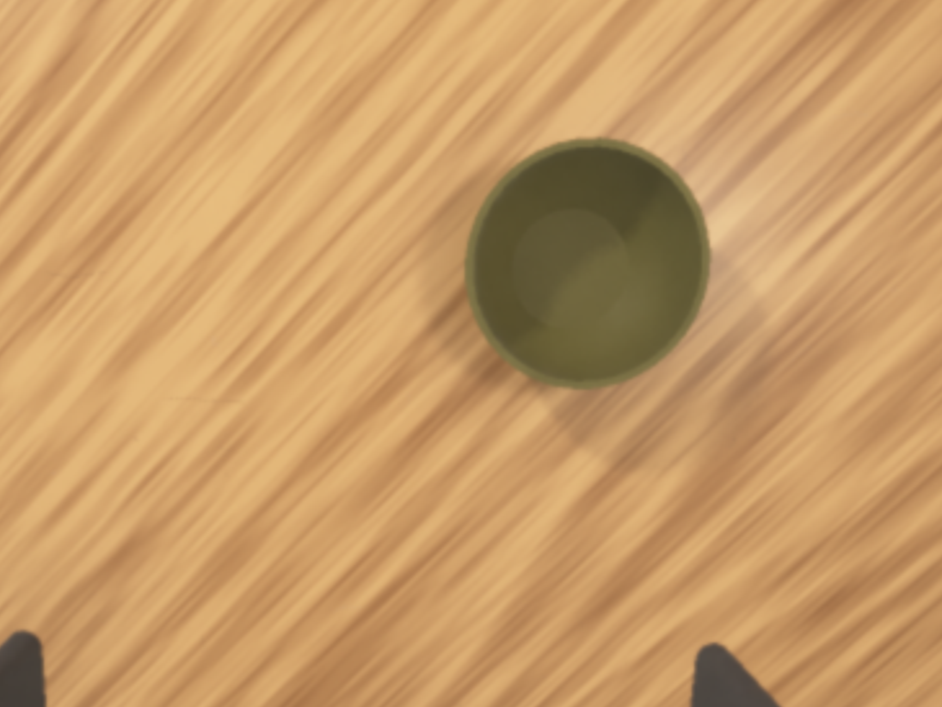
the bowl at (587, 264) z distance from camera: 35.9cm
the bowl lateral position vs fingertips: 8.4cm right
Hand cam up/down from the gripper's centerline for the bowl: Up
